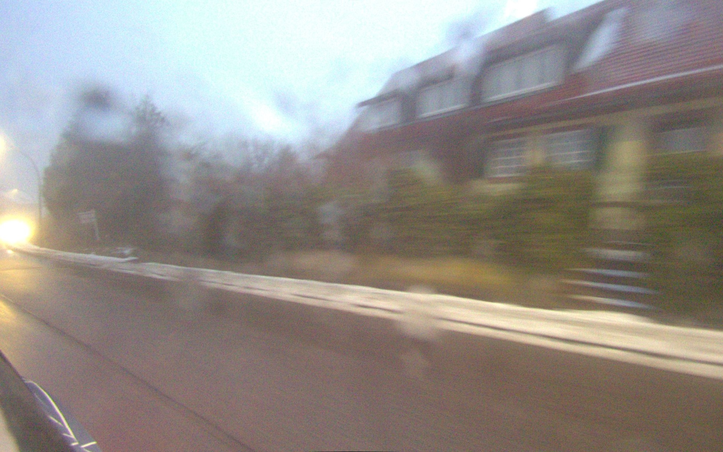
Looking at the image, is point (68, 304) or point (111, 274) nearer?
point (68, 304)

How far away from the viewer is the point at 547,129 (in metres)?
8.96

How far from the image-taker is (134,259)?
56.8ft

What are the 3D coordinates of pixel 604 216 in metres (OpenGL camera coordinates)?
(4.13, 0.14, -6.25)

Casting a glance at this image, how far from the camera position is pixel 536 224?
592 centimetres

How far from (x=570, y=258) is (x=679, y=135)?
3.69 m

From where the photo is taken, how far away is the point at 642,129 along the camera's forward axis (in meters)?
7.35

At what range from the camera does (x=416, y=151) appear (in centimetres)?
1255

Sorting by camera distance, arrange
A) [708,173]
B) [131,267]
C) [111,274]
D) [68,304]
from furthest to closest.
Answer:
[131,267]
[111,274]
[68,304]
[708,173]

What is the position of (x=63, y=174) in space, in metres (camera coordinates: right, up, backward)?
(-19.38, 3.23, -24.88)

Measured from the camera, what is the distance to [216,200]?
12.0 metres

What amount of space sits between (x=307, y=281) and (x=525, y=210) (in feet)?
17.3

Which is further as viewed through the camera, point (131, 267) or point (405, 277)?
point (131, 267)

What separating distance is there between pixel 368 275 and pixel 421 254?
57.9 inches

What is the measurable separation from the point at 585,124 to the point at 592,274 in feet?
12.9

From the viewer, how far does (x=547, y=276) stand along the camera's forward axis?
5942 mm

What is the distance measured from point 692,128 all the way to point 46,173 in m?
32.8

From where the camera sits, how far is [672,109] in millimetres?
6976

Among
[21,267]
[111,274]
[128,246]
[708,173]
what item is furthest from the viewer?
[128,246]

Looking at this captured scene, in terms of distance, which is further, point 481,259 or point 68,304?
point 68,304

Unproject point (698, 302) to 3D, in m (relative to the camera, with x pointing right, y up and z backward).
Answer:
(4.32, -0.95, -4.73)

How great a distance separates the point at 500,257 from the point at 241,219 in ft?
24.5

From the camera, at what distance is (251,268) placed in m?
11.1
